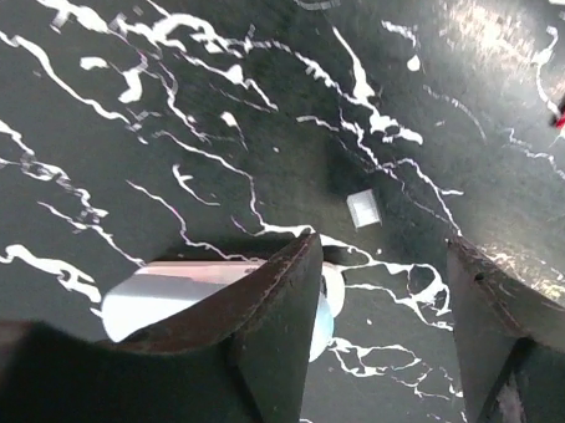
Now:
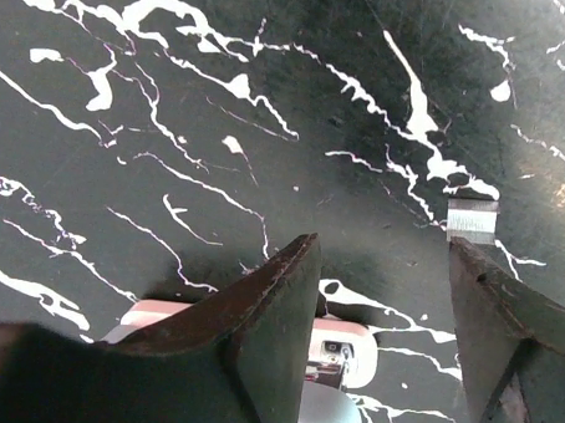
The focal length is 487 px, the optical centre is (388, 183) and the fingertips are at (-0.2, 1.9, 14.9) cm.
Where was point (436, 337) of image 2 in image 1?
[390, 269]
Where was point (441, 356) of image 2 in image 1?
[395, 288]
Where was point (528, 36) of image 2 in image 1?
[426, 25]
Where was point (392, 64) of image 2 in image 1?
[340, 50]
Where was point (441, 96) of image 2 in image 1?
[374, 70]
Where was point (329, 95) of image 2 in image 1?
[298, 75]
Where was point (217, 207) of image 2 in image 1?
[215, 171]
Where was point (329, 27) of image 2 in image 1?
[296, 28]
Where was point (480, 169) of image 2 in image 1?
[407, 121]
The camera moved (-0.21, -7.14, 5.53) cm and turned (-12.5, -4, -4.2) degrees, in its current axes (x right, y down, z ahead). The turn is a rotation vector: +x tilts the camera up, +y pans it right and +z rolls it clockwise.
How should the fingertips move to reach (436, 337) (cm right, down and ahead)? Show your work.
In image 1: (390, 269)
Lens distortion: small
Without the rotation = (390, 269) rotated by (12.5, 4, 4.2) degrees = (422, 163)
Shift in y = 163 − 337 = -174 px
Pixels from centre = 163 − 183 = -20 px
Depth = (focal length × move down − pixels from centre × move ahead) ÷ shift = (487 × (-7.14) − (-20) × 5.53) ÷ (-174) = (-3477.18 − (-110.6)) ÷ (-174) = -3366.58 ÷ (-174) = 19.3 cm
Right of the camera = (x − centre x) × depth ÷ focal length = (436 − 388) × 19.3 ÷ 487 = 1.9 cm
Down from the camera = (y − centre y) × depth ÷ focal length = (337 − 183) × 19.3 ÷ 487 = 6.1 cm
Offset = (right, down, depth) − fingertips = (1.9, 6.1, 19.3) − (-0.2, 1.9, 14.9) = (2.1, 4.2, 4.4) cm
Would the fingertips close on that exact spot? no
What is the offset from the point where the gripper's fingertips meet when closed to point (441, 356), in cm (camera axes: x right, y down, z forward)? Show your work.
In image 1: (395, 288)
Lens distortion: small
Without the rotation = (395, 288) rotated by (12.5, 4, 4.2) degrees = (425, 182)
Shift in y = 182 − 356 = -174 px
Pixels from centre = 182 − 183 = -1 px
Depth = (focal length × move down − pixels from centre × move ahead) ÷ shift = (487 × (-7.14) − (-1) × 5.53) ÷ (-174) = (-3477.18 − (-5.53)) ÷ (-174) = -3471.65 ÷ (-174) = 20.0 cm
Right of the camera = (x − centre x) × depth ÷ focal length = (441 − 388) × 20.0 ÷ 487 = 2.2 cm
Down from the camera = (y − centre y) × depth ÷ focal length = (356 − 183) × 20.0 ÷ 487 = 7.1 cm
Offset = (right, down, depth) − fingertips = (2.2, 7.1, 20.0) − (-0.2, 1.9, 14.9) = (2.4, 5.2, 5.1) cm
Would the fingertips close on that exact spot? no
